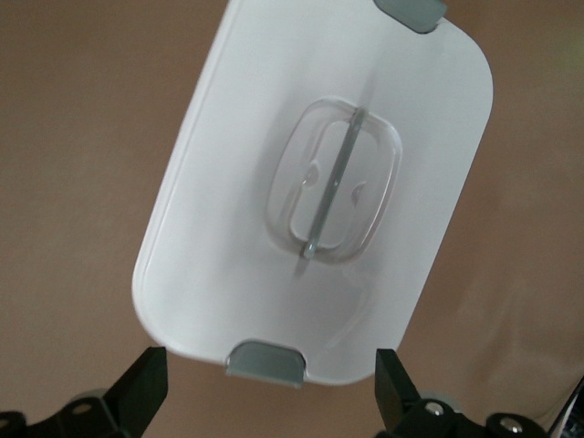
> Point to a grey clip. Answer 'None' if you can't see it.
(265, 362)
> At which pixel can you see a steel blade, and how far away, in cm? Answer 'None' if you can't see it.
None
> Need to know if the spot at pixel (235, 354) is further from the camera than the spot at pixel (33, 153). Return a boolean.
false
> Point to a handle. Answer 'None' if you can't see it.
(333, 192)
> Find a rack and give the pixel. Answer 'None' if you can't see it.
None
